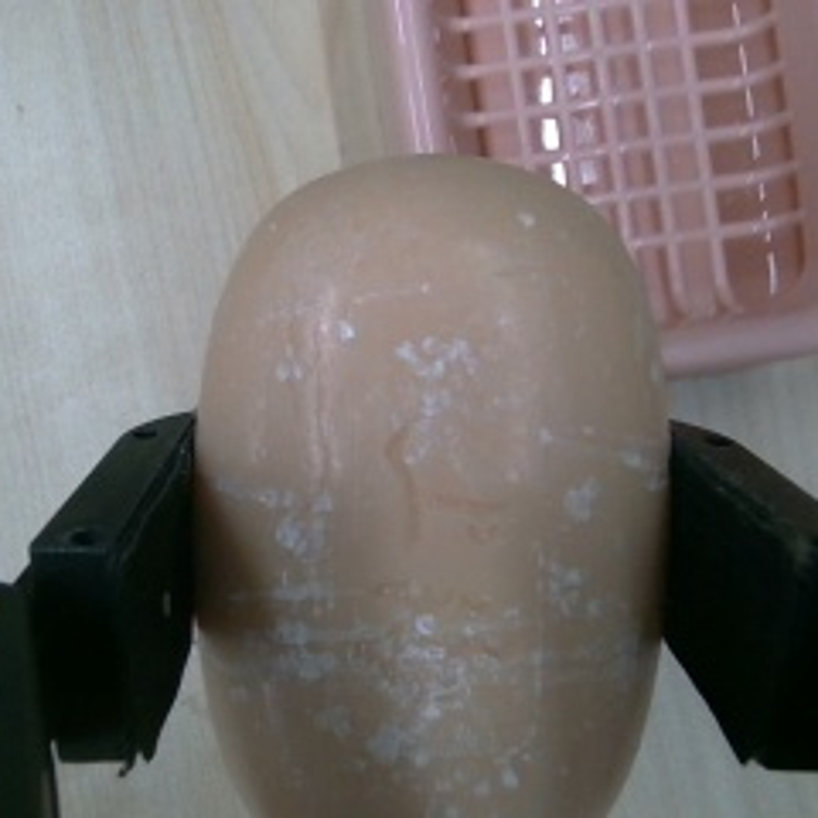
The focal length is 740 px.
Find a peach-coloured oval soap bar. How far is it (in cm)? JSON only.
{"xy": [434, 420], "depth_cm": 6.7}
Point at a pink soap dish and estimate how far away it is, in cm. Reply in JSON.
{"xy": [690, 107], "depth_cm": 14.8}
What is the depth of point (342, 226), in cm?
7.3
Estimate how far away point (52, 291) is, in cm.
16.6
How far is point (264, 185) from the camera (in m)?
0.166
